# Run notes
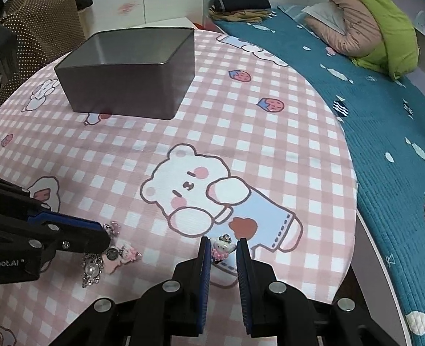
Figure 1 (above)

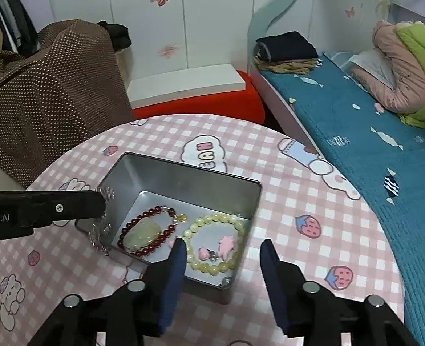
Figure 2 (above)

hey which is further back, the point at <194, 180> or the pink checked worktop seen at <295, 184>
pink checked worktop seen at <295, 184>
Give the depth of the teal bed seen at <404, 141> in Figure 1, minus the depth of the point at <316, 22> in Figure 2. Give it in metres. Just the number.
-0.46
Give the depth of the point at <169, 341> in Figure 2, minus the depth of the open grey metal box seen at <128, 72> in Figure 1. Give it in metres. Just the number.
-0.03
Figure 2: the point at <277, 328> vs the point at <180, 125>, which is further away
point at <180, 125>
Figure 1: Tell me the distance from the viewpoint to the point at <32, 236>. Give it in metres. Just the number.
0.08
